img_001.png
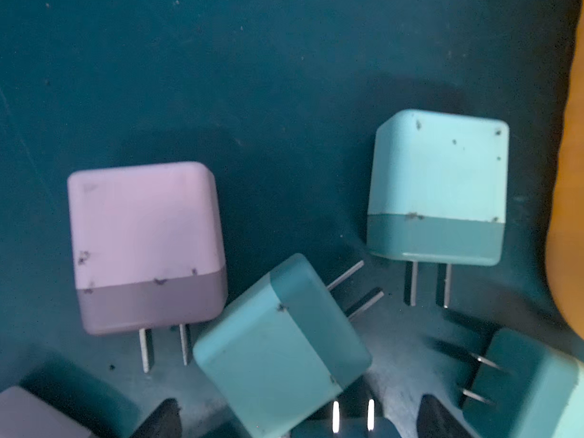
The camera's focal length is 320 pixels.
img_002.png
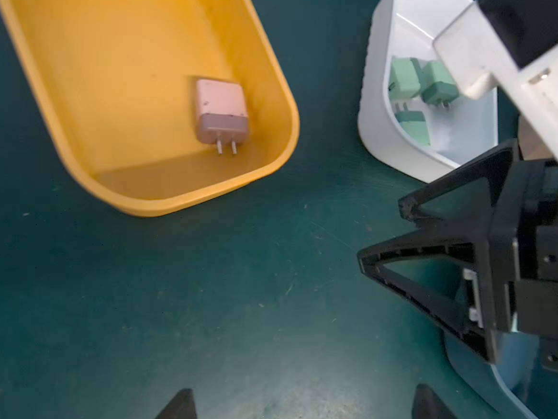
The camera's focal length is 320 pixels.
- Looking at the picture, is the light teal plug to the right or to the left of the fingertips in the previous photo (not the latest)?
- Right.
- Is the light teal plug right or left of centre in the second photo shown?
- Right.
